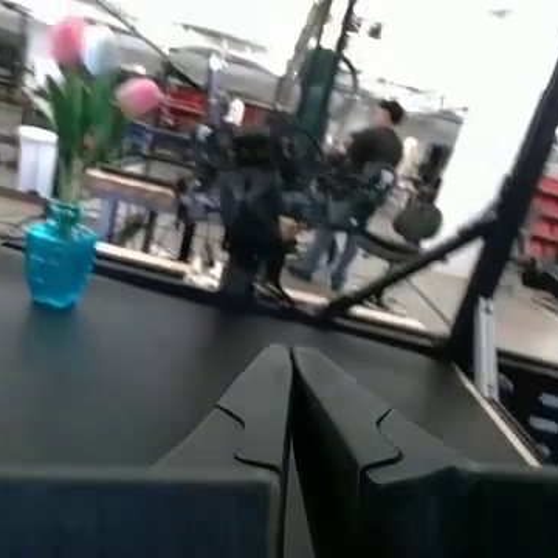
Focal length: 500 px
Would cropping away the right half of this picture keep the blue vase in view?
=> yes
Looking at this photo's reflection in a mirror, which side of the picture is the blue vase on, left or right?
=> right
